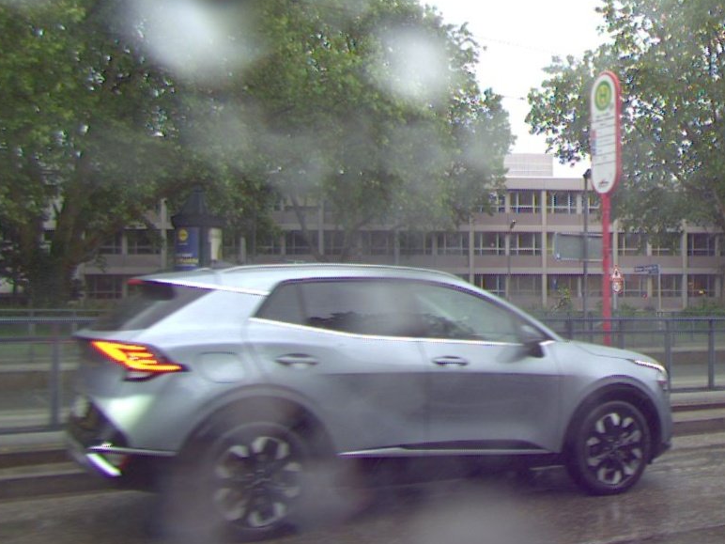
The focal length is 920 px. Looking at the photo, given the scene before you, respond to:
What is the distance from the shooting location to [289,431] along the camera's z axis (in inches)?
232

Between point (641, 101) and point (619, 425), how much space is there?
39.2 m

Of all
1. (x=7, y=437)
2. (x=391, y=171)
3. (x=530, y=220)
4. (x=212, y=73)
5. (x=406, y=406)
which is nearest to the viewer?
(x=406, y=406)

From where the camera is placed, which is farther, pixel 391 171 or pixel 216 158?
pixel 391 171

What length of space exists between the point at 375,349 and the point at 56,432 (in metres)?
3.38

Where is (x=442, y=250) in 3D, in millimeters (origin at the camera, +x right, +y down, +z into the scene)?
(5970, -1609, 70040)

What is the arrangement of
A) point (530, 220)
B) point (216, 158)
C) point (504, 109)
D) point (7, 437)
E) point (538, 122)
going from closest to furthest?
point (7, 437)
point (216, 158)
point (538, 122)
point (504, 109)
point (530, 220)

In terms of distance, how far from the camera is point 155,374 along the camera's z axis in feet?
18.7

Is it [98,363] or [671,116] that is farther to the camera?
[671,116]

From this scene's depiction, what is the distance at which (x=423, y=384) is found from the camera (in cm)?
624

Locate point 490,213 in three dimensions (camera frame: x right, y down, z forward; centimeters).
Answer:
(960, -428, 6982)

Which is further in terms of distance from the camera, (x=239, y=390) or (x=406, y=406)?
(x=406, y=406)

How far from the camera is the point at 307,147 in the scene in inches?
1427

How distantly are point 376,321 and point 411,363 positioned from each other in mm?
350

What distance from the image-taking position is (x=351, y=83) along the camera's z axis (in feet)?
106

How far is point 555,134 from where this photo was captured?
4703 cm

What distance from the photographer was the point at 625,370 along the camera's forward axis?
6828 mm

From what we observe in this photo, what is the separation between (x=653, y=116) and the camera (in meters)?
42.6

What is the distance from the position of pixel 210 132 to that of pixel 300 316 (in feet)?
85.6

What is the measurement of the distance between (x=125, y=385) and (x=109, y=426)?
23 centimetres

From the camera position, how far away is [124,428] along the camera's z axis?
5.77 meters

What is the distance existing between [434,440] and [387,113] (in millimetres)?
27994

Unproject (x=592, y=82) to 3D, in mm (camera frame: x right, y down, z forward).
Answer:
(2662, -2158, 10617)
